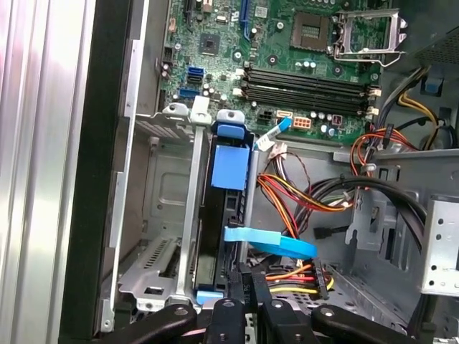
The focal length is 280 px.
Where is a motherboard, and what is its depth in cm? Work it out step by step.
Position in the image: (255, 56)
Endpoints: (164, 53), (379, 73)
Span in pixels = √((379 − 164)² + (73 − 53)²) = 216 px
Real span ≈ 24.3 cm
Distance = focal length × real span ÷ span in pixels = 280 × 24.3 ÷ 216 = 31.5 cm
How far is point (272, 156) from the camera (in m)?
0.315
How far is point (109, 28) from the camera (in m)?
0.154
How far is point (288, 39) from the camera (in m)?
0.317
